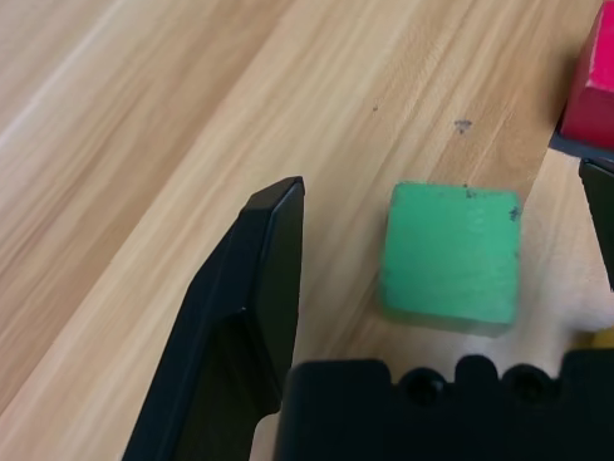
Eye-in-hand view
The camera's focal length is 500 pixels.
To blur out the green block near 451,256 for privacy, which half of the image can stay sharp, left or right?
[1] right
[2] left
[2]
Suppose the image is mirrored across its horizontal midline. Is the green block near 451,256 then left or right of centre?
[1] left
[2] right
[2]
